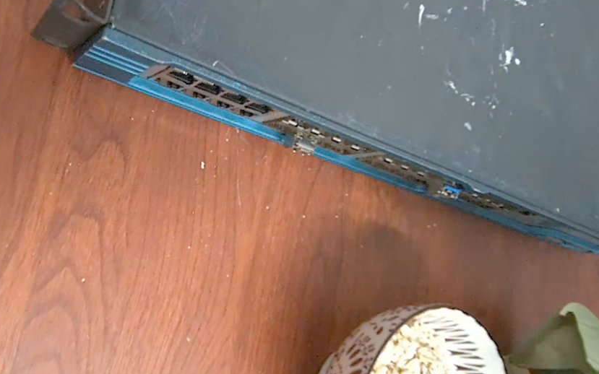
<question>How far does the point at column 35, row 125 lie from the point of view of this shot, in centimetres?</question>
<answer>18.3 centimetres.</answer>
<question>In this picture, how far from the camera is the point at column 68, row 206, in centimetres?</question>
<answer>19.2 centimetres.</answer>
<question>Give me the depth of the point at column 489, row 309. Answer in centimetres.</question>
<answer>39.1 centimetres.</answer>
<question>What's the straight distance from the point at column 152, row 1 over to the point at column 68, row 206, in centimetres?</question>
<answer>8.8 centimetres.</answer>
